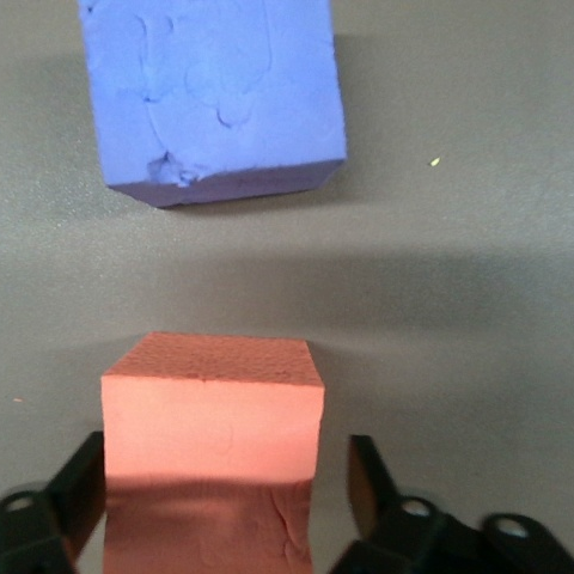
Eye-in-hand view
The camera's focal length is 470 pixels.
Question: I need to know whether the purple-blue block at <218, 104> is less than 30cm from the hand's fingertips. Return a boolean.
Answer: true

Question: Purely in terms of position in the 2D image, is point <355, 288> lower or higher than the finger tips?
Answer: higher

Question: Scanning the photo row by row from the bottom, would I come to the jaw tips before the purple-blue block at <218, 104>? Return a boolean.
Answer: true

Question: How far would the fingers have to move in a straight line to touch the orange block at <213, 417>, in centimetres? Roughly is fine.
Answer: about 5cm

